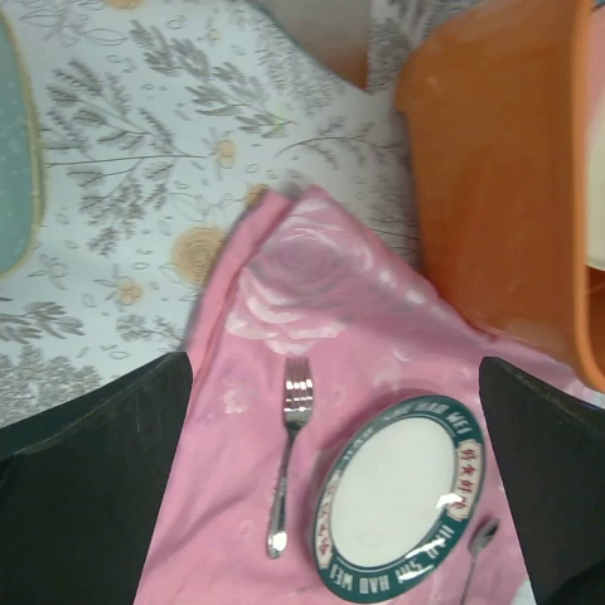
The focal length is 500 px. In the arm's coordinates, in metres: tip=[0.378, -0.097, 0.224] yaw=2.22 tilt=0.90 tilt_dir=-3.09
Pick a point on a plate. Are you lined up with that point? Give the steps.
Plate: at (400, 494)
Where the gripper would land if lowered straight down: (154, 289)
Offset right in the picture: about 0.208 m
Offset up in the picture: about -0.208 m
Picture right, in the arm's axes = (cos(yaw), sin(yaw)) = (cos(2.22), sin(2.22)) = (-0.605, 0.797)
Picture up, in the arm's axes = (-sin(yaw), cos(yaw)) = (-0.797, -0.605)
Move = offset right * picture right + offset up * picture up = 0.208 * (-0.605, 0.797) + (-0.208) * (-0.797, -0.605) = (0.040, 0.292) m
Target = tip + move = (0.378, -0.097) + (0.040, 0.292) = (0.418, 0.195) m
Distance to move = sqrt(0.040^2 + 0.292^2) = 0.295 m
Lined up (within 0.02 m)? 0.295 >= 0.02, so no
